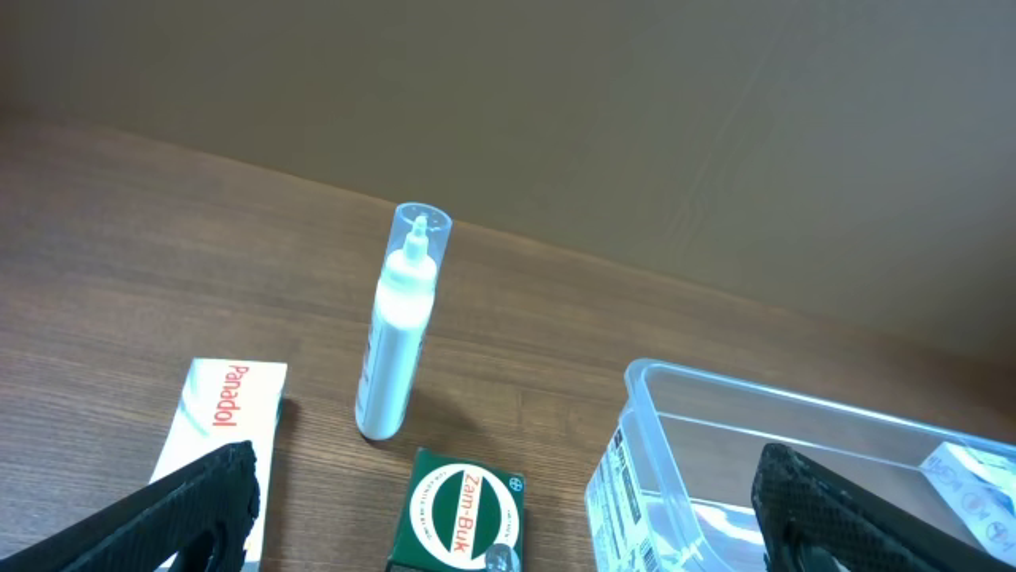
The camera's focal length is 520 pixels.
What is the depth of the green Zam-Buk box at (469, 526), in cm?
25.4
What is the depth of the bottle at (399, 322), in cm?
27.5
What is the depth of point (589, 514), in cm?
30.2
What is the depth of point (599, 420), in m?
0.39
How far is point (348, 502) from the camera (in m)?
0.27
